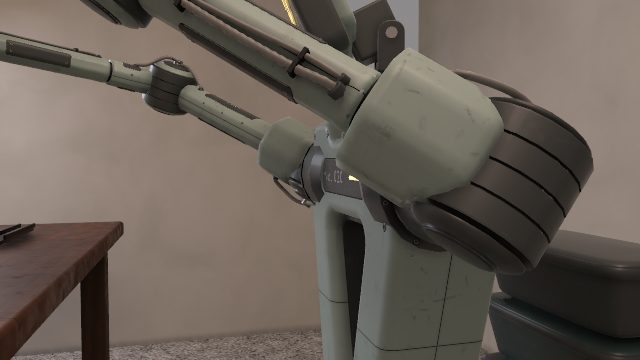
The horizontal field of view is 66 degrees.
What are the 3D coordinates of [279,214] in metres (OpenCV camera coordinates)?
(-0.234, 0.199, 2.832)

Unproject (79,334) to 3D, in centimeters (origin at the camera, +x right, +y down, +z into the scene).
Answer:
(-126.7, 81.4, 258.1)

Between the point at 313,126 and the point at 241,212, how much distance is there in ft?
2.13

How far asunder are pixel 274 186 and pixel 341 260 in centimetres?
224.8

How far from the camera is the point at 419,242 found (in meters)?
0.40

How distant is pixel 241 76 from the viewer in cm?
274.6

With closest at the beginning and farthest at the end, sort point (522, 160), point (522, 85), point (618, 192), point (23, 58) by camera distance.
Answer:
1. point (522, 160)
2. point (23, 58)
3. point (618, 192)
4. point (522, 85)

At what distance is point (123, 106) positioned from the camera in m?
2.59

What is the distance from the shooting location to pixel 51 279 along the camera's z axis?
1.04m

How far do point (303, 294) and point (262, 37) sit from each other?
2657mm

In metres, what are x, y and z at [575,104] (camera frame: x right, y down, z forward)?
(1.027, -0.303, 1.969)

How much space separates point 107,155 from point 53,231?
0.91 metres

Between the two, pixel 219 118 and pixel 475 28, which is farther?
pixel 475 28

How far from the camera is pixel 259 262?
2813 millimetres

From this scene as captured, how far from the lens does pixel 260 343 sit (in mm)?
2687

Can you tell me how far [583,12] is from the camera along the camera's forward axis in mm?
1924

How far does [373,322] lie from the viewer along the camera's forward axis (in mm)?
445

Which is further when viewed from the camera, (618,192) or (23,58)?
(618,192)

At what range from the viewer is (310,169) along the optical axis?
24.43 inches

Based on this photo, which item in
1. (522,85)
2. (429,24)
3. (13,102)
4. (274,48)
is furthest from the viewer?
(429,24)

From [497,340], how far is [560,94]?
1658 millimetres

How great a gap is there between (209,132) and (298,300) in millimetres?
1099
